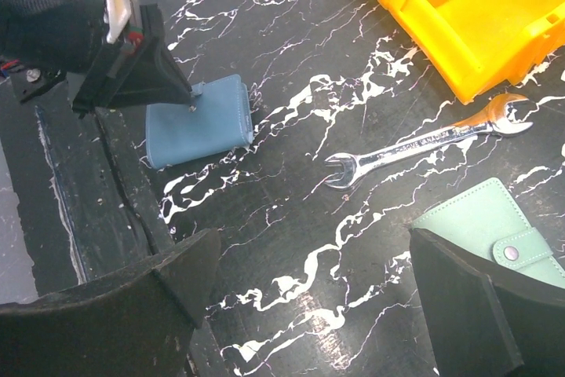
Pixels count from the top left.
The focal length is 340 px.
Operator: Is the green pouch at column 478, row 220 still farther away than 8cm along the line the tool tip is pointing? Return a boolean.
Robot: false
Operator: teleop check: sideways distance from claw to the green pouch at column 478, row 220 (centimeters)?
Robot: right by 12.4cm
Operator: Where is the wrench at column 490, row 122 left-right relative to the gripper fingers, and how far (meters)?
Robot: right by 0.155m
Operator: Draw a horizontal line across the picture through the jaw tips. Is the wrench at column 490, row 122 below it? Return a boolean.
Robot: false
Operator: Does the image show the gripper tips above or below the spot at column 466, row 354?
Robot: above
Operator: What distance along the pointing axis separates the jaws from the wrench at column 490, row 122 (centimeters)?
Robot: about 14.5cm
